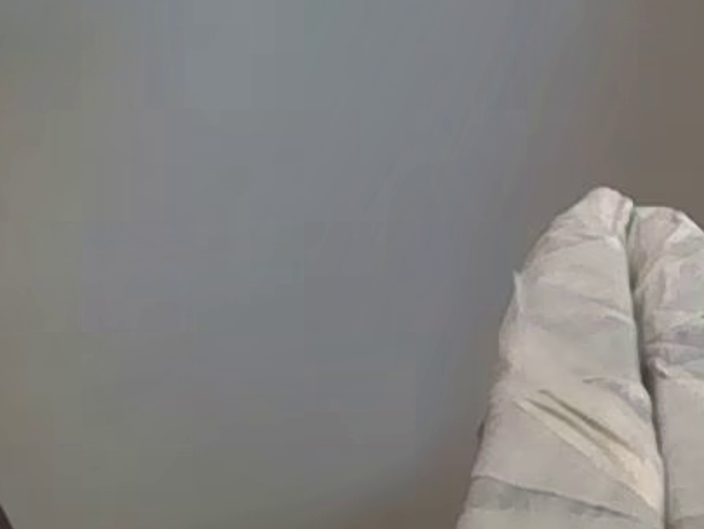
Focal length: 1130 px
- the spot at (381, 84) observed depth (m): 0.38
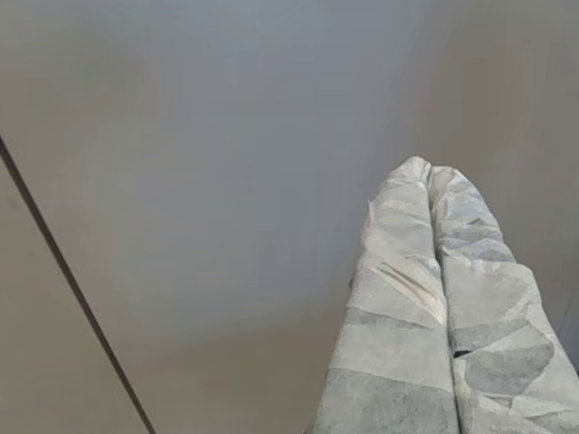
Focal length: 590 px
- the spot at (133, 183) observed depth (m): 0.38
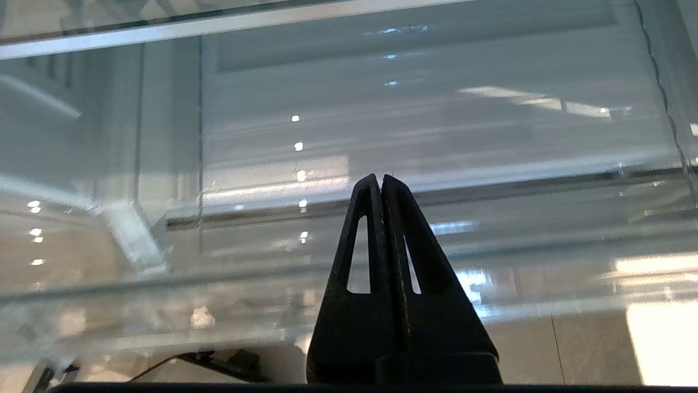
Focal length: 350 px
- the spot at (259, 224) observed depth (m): 0.32
